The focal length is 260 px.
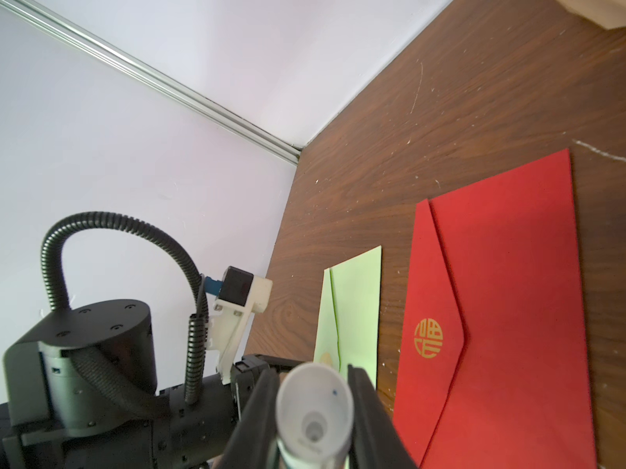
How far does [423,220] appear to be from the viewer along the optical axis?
0.260 meters

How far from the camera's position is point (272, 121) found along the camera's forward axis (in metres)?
0.678

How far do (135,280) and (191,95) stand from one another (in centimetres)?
43.5

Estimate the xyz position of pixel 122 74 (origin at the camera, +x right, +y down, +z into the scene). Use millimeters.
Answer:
(-440, -346, 583)

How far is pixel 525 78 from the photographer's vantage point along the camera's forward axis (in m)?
0.221

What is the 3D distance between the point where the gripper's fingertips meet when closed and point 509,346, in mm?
142

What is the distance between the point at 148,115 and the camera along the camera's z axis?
0.601 m

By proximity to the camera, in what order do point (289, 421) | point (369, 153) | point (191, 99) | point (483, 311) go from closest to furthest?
1. point (289, 421)
2. point (483, 311)
3. point (369, 153)
4. point (191, 99)

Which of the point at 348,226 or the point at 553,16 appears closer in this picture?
the point at 553,16

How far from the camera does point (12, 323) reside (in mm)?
456

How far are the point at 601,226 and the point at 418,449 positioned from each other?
17.3 cm

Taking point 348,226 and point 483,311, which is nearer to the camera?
point 483,311

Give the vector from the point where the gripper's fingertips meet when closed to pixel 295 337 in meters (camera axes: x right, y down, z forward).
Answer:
(-0.024, 0.100, 0.310)

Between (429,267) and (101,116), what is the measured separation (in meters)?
0.709

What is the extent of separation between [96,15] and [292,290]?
25.26 inches

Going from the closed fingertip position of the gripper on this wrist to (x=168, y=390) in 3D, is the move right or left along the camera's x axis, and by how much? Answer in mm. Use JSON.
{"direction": "left", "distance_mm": 108}

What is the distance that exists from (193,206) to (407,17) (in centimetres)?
54.9

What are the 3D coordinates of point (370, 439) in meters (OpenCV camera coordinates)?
(0.013, 0.042, 0.057)

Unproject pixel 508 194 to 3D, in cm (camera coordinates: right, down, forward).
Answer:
(14.5, -2.8, 19.8)

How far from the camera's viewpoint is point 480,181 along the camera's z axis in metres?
0.221

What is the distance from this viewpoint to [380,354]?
0.816ft

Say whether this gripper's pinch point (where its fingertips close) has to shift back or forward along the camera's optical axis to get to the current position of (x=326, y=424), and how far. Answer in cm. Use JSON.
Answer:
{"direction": "back", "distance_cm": 2.9}

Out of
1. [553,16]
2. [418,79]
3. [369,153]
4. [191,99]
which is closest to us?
[553,16]

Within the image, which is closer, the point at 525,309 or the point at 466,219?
the point at 525,309

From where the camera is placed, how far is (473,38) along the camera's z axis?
0.293 metres

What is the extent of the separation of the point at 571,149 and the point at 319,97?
489 millimetres

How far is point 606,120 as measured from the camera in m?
0.162
